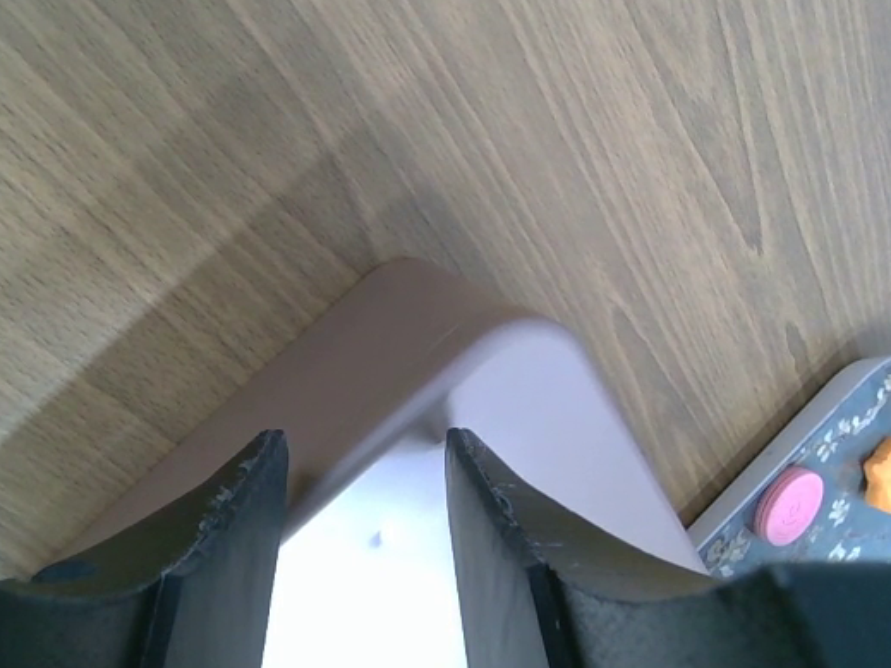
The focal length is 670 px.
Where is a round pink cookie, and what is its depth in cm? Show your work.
Pixel: (787, 510)
Edges: (770, 543), (807, 470)
Size in pixels = √((807 - 770)² + (543 - 470)²) = 82 px
Physical size ≈ 4.4 cm
Distance = focal length · physical size / size in pixels = 670 · 4.4 / 82 = 36.0 cm
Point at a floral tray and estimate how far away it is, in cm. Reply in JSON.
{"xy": [867, 404], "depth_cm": 35.9}
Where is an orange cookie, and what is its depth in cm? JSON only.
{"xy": [890, 471], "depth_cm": 38.6}
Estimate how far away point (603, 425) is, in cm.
18.2
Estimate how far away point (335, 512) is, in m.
0.156
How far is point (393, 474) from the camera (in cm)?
15.8
